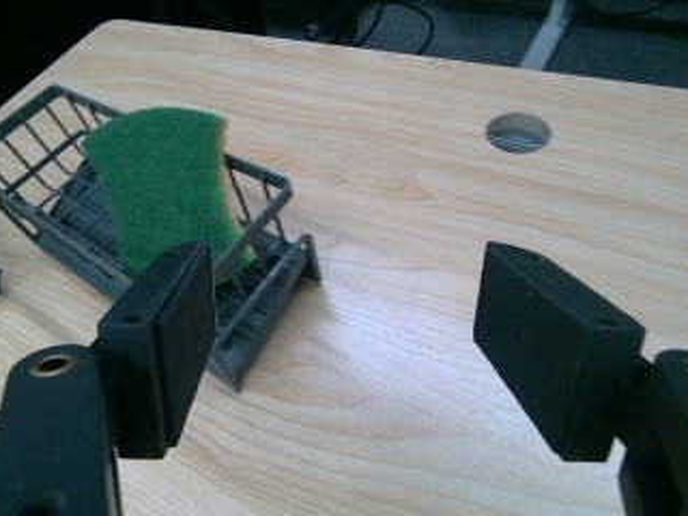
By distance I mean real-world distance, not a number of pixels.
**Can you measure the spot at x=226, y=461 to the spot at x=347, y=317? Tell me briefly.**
It's about 114mm.

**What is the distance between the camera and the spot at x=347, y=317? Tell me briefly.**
About 310mm from the camera.

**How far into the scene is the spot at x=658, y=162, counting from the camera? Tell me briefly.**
The camera is 357mm from the spot at x=658, y=162.

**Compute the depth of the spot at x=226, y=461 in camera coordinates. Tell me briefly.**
Looks like 264mm.

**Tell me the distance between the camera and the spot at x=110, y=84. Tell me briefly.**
Close to 500mm.

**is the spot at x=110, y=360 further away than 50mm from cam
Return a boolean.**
true

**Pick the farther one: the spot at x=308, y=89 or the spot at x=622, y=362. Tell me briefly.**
The spot at x=308, y=89 sits farther back.

